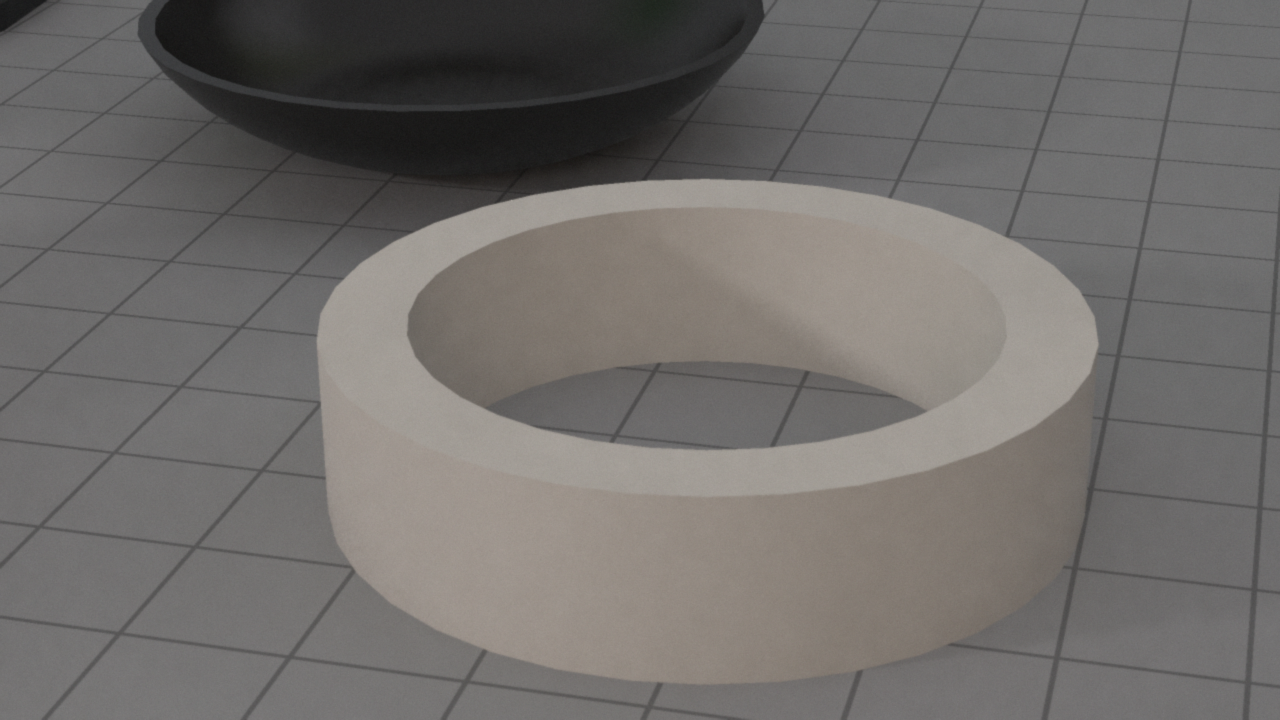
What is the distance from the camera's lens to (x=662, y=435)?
1.092 feet

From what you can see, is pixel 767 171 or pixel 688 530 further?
pixel 767 171

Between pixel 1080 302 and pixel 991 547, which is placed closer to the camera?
pixel 991 547

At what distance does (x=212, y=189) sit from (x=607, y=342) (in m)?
0.101

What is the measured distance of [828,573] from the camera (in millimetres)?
271

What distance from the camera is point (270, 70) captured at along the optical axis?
1.501ft

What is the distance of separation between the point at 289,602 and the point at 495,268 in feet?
0.208

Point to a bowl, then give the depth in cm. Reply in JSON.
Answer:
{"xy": [446, 72], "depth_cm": 46.5}

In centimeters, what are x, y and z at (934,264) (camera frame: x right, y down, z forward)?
(4.0, -1.3, 33.0)

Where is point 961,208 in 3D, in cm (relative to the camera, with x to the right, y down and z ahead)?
(5.4, -2.5, 41.0)

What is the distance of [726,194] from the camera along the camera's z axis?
13.74 inches

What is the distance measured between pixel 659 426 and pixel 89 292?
0.101m

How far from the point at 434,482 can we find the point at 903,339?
8.8 cm

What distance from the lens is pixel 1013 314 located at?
31.0cm

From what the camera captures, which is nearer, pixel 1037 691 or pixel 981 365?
pixel 1037 691

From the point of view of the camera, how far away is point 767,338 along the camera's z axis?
351mm

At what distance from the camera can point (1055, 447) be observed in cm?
28.7

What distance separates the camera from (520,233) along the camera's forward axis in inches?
13.23
